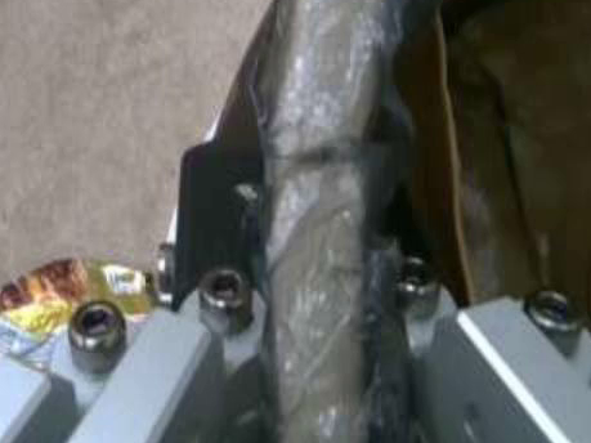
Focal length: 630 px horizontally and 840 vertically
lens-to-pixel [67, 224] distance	0.529m.
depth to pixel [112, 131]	0.566m.
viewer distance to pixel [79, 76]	0.595m.
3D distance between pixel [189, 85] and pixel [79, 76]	0.112m.
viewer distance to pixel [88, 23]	0.623m.
